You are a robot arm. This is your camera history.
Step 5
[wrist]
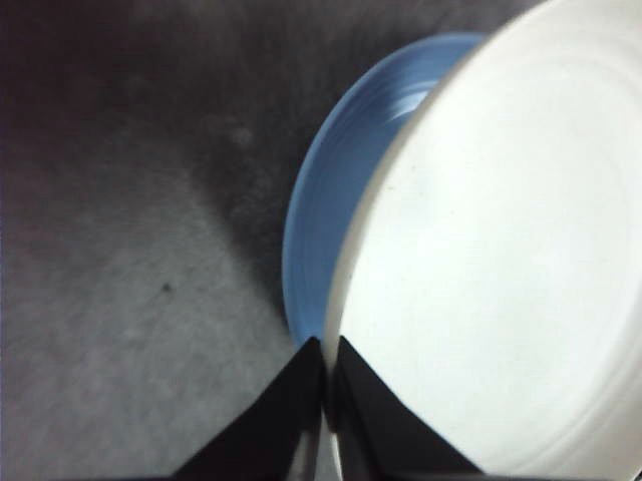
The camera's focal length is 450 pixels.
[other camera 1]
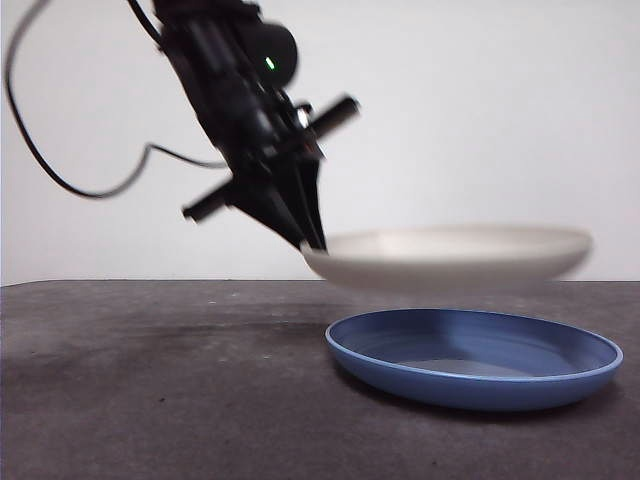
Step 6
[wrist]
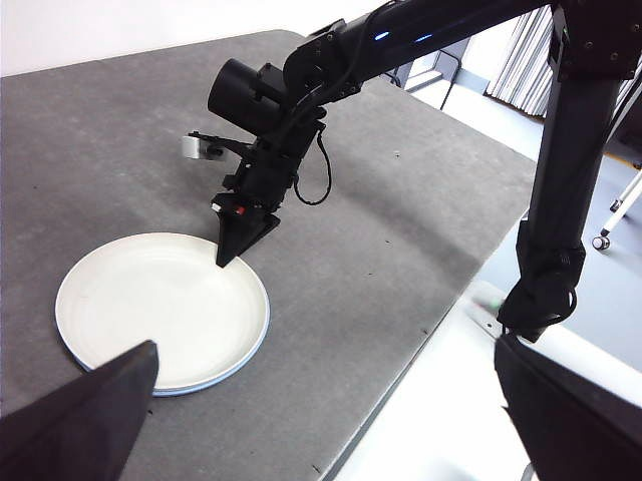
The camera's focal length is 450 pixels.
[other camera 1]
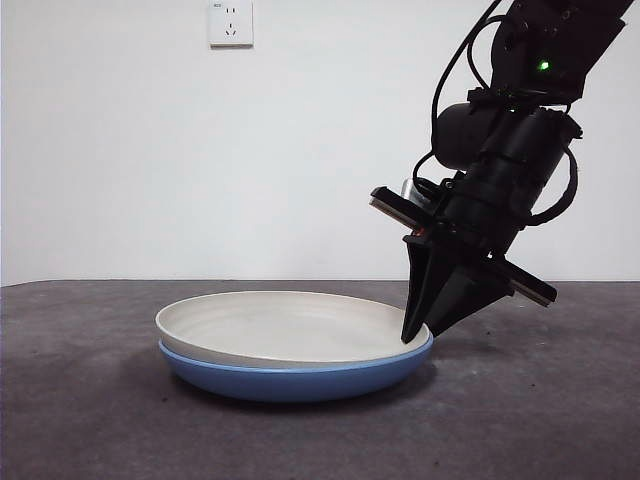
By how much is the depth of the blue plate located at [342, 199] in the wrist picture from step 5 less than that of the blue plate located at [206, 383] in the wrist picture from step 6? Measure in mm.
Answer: 224
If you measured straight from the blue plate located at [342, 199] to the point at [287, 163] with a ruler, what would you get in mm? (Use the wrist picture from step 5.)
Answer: 32
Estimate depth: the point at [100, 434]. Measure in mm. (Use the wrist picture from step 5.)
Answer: 178
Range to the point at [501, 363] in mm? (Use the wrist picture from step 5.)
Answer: 192
